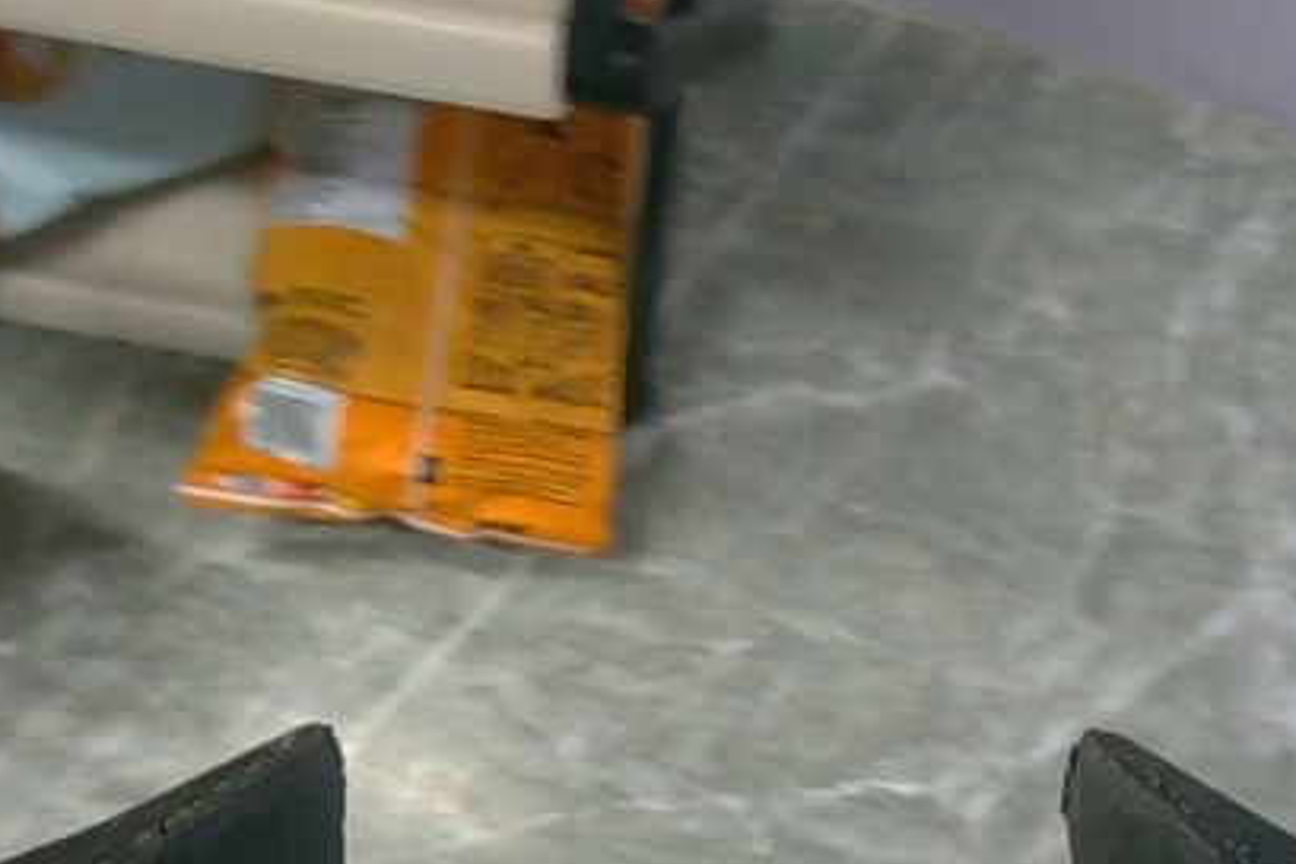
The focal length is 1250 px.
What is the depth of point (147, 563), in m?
0.54
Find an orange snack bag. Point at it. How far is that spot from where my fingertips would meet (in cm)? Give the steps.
Where the fingertips would meet: at (705, 758), depth: about 14.9 cm
Orange snack bag: at (427, 379), depth: about 50.3 cm
Forward = object depth - fingertip depth = 50.3 - 14.9 = 35.4 cm
Right of the fingertips: about -12.5 cm
Down from the fingertips: about -10.8 cm
Total distance = sqrt(forward^2 + right^2 + down^2) = sqrt(35.4^2 + (-12.5)^2 + (-10.8)^2) = 39.1 cm
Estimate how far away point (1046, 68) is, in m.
0.64
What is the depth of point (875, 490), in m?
0.56
